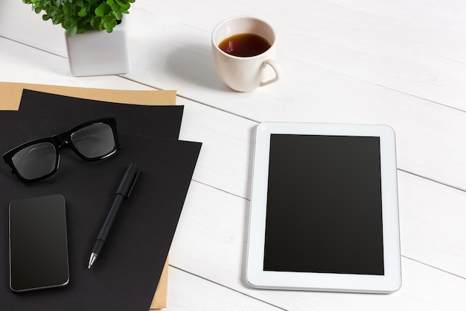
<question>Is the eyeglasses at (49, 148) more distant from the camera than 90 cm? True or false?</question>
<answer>True</answer>
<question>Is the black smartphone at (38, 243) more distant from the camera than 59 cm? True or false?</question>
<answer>True</answer>
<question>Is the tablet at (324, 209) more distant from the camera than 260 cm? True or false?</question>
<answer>False</answer>
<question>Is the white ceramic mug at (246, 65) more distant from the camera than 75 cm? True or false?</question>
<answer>True</answer>
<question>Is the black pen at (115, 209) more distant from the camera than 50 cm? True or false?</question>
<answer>True</answer>
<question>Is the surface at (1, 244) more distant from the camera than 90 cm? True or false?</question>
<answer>True</answer>
